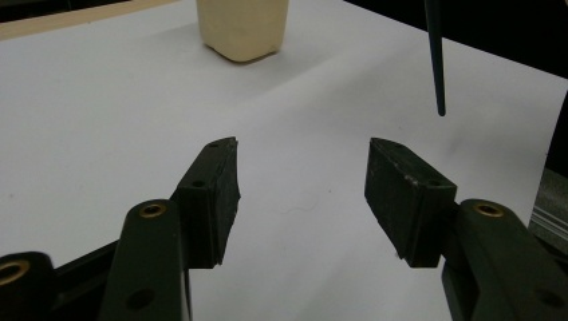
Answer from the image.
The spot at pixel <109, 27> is 0 in above the table.
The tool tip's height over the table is 3 in.
